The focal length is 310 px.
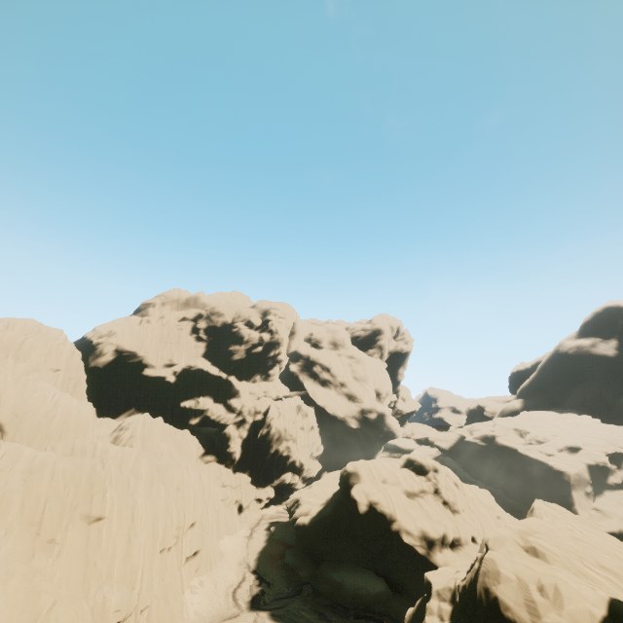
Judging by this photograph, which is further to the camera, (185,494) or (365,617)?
(185,494)

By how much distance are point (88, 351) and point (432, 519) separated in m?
56.2

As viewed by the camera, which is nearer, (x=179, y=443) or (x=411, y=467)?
(x=411, y=467)

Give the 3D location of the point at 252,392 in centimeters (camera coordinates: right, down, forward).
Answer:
(-1087, 1500, 5747)

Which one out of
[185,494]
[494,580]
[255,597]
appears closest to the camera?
[494,580]

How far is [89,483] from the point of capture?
2439 centimetres

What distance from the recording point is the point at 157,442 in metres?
42.8

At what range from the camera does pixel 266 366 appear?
204ft

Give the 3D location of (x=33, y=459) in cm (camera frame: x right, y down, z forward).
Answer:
(-1939, 1036, 2173)

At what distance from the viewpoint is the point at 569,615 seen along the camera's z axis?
40.1 feet

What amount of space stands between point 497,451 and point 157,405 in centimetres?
6247

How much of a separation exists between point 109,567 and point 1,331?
33822mm

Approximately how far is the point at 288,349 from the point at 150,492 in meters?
43.6

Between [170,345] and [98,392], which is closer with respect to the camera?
[98,392]

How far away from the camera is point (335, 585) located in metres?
28.8

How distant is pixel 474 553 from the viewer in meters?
28.6

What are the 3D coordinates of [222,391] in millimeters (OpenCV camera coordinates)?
(-16173, 14583, 56562)

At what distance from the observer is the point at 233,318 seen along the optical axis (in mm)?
66875

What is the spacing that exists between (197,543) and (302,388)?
4910 cm

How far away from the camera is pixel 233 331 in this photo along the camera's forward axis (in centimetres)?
6334

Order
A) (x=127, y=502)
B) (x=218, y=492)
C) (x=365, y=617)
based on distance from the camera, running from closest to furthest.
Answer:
1. (x=127, y=502)
2. (x=365, y=617)
3. (x=218, y=492)

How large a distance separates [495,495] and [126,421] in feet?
237

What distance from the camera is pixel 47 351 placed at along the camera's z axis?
4431 centimetres
